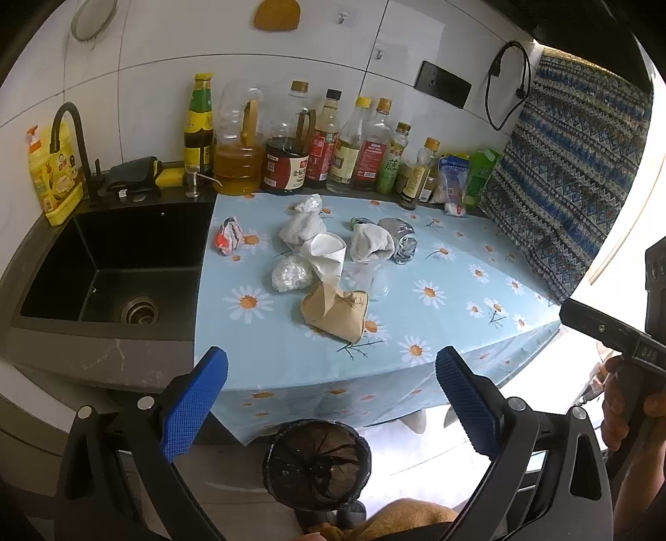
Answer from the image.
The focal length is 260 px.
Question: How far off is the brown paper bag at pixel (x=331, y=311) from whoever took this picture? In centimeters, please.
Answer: Approximately 32.0 centimeters.

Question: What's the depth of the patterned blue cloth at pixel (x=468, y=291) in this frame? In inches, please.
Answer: Approximately 18.5 inches.

